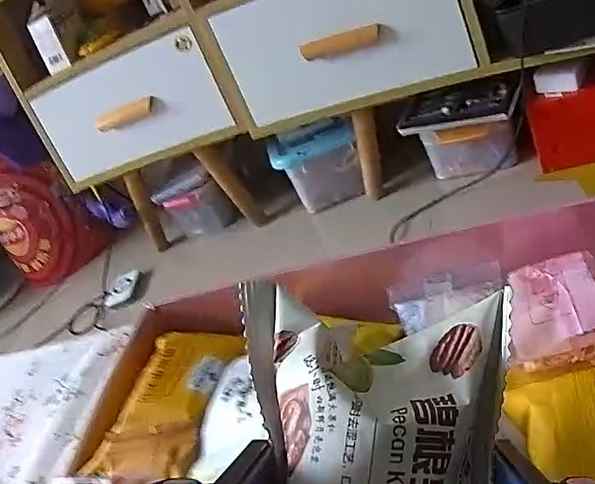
### So how far away from us is the surface at 89,50 in this picture? (in feet) A rough figure will do.
3

### What depth would a depth sensor at the camera report for the surface at 148,222? (in feet) A rough figure will do.
4

### What depth does the camera see the surface at 3,230 at? (in feet) A rough figure will do.
4

### Now find how far the surface at 3,230 is from the surface at 397,55. (in feet) A rough figure will do.
3

### What's the as-the-crow-flies distance from the surface at 148,222 to the surface at 53,427? (in feet) A rough figure will do.
3

